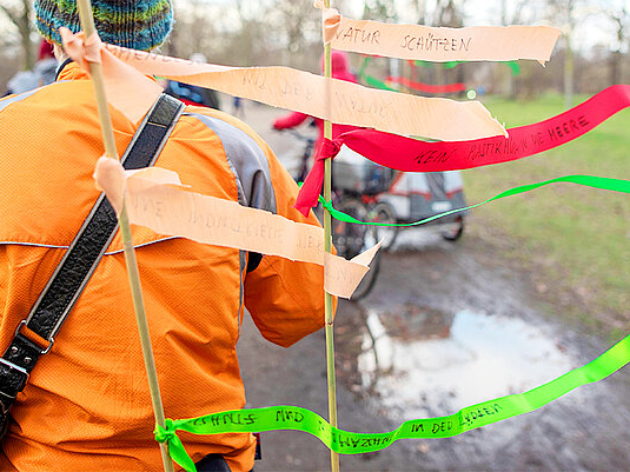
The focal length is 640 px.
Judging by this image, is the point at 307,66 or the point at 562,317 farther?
the point at 307,66

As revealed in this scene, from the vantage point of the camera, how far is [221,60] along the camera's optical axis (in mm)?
34326

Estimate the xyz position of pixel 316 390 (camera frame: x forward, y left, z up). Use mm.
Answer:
(3952, -5, -959)

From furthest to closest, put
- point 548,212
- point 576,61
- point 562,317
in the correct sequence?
point 576,61 → point 548,212 → point 562,317

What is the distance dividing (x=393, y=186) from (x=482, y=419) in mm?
5595

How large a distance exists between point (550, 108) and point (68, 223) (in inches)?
1476

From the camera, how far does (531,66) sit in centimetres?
4393

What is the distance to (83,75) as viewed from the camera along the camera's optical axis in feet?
4.03

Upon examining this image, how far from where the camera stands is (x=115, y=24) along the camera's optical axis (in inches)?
48.9

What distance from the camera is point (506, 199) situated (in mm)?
10847

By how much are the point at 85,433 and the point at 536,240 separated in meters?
7.49

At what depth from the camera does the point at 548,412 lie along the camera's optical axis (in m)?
3.74

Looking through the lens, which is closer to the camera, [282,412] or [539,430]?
[282,412]

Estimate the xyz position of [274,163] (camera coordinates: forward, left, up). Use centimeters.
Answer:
(140, 9, 16)

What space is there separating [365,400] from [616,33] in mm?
36222

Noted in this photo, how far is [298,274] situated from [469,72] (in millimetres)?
28582

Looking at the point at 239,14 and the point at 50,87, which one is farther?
the point at 239,14

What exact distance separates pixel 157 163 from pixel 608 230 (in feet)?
27.3

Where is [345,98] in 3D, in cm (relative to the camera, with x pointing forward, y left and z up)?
(112, -5, 24)

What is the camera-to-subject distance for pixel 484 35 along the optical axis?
1.15 metres

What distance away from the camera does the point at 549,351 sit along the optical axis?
15.2 ft

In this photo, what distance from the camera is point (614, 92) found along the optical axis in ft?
3.72

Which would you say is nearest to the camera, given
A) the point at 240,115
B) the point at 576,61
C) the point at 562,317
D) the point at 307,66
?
the point at 562,317
